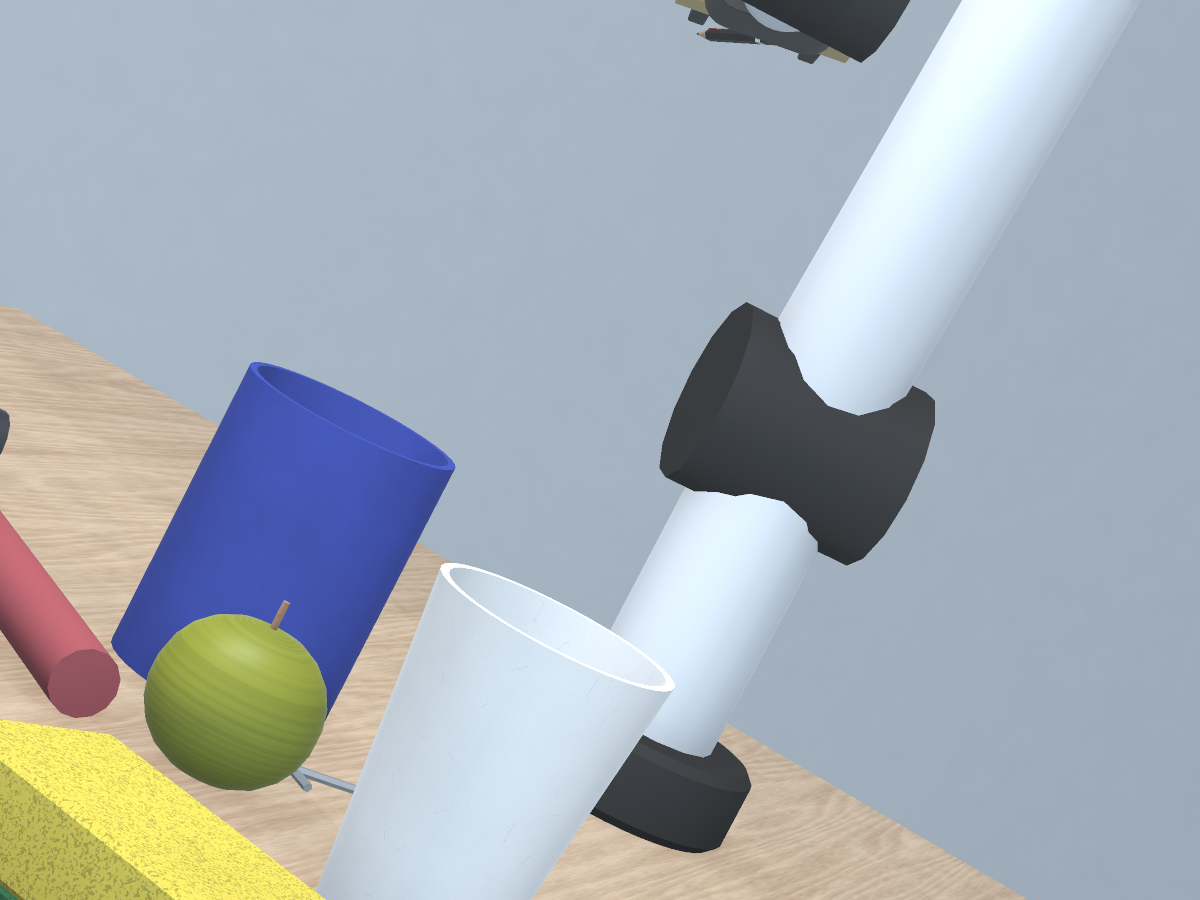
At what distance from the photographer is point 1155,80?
5613 mm

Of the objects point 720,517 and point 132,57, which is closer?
point 720,517

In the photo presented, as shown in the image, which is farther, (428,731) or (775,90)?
(775,90)

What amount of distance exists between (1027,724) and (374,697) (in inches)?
183.14

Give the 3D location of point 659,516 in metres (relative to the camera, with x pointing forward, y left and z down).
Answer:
(5.499, -0.095, 0.106)

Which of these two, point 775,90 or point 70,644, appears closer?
point 70,644

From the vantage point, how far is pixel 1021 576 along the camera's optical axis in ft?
19.160

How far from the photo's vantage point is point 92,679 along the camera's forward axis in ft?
3.758

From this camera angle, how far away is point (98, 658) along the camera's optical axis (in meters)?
1.144

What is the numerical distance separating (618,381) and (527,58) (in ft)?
1.817

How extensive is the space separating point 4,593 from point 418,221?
3.974m

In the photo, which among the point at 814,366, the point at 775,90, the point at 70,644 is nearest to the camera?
the point at 70,644

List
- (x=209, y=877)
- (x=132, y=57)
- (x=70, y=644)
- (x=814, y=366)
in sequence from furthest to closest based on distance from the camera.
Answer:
1. (x=132, y=57)
2. (x=814, y=366)
3. (x=70, y=644)
4. (x=209, y=877)

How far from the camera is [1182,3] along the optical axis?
5.584 m

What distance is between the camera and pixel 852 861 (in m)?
1.544

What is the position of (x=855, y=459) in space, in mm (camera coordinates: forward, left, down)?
(1375, -102, 4)

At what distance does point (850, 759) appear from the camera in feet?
19.095

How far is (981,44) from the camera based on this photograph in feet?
4.380

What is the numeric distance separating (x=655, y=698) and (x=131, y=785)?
0.169 m

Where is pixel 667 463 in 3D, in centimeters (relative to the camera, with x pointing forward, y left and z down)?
(140.5, -2.7, 0.5)

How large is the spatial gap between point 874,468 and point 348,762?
251mm

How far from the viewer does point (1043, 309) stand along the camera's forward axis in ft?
18.614

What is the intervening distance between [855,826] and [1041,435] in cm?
418.7
